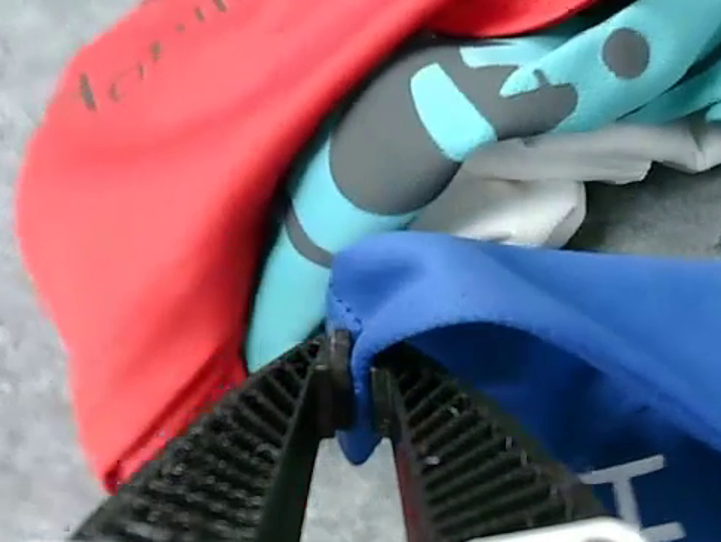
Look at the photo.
The depth at the surface at (67, 273) is 5.8 inches.
Relative to the camera, the red shirt located at (196, 113) sits at a depth of 5.7 inches.
The camera sees the teal shirt located at (669, 69) at a depth of 5.0 inches.
The camera is separated from the surface at (89, 76) by 6.8 inches.
The surface at (649, 213) has a depth from the camera of 6.9 inches.
The surface at (100, 475) appears at a camera distance of 5.8 inches.
Relative to the camera, the surface at (361, 410) sits at a depth of 5.0 inches.
Going straight from the teal shirt located at (669, 69) to the red shirt located at (196, 113) covers 3.8 inches.
